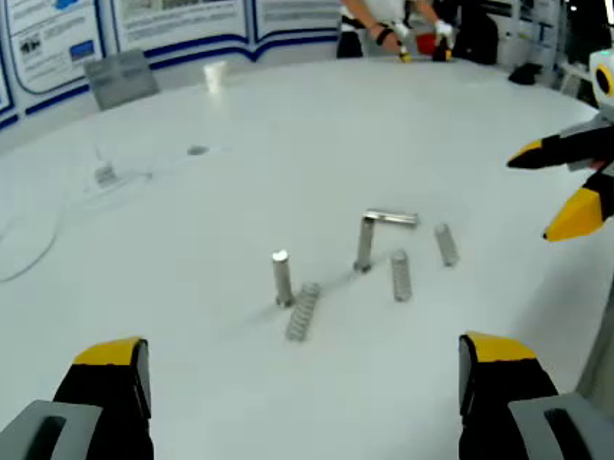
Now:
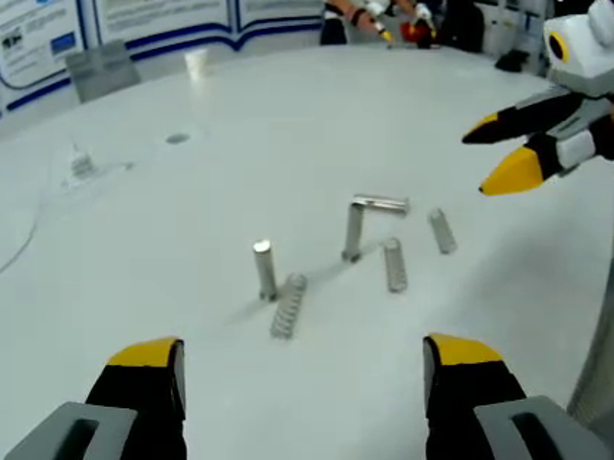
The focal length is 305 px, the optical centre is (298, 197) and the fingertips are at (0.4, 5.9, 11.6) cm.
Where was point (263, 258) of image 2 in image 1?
[281, 266]
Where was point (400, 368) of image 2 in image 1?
[406, 372]
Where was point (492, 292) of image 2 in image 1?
[488, 301]
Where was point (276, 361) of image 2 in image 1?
[290, 363]
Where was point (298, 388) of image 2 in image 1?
[309, 388]
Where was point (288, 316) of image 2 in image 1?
[301, 321]
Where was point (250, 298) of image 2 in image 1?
[267, 303]
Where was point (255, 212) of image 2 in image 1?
[272, 223]
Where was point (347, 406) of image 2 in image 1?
[354, 404]
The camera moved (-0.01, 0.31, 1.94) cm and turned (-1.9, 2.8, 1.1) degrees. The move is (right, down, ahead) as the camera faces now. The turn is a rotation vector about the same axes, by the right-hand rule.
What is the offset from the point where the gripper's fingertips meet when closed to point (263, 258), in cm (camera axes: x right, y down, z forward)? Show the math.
In image 1: (281, 266)
Lens distortion: small
Without the rotation = (281, 266) rotated by (1.9, -2.8, -1.1) degrees = (267, 256)
Disparity in x = 267 - 263 = 4 px, too small to triangulate
Estimated depth ≈ 20.0 cm
Right of the camera = (x - centre x) × depth / focal length = (263 - 298) × 20.0 / 305 = -2.3 cm
Down from the camera = (y - centre y) × depth / focal length = (258 - 197) × 20.0 / 305 = 4.0 cm
From the fingertips = (right, down, depth) - fingertips = (-2.3, 4.0, 20.0) - (0.4, 5.9, 11.6) = (-2.7, -1.9, 8.4) cm
Between the fingers? no
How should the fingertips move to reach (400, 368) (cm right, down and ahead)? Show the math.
In image 1: (406, 372)
Lens distortion: too large to triangulate
Estimated depth ≈ 17.9 cm
Right of the camera ≈ 7.0 cm
Down from the camera ≈ 11.9 cm
From the fingertips = (right, down, depth) - fingertips = (7.0, 11.9, 17.9) - (0.4, 5.9, 11.6) = (6.6, 6.0, 6.3) cm
Between the fingers? no
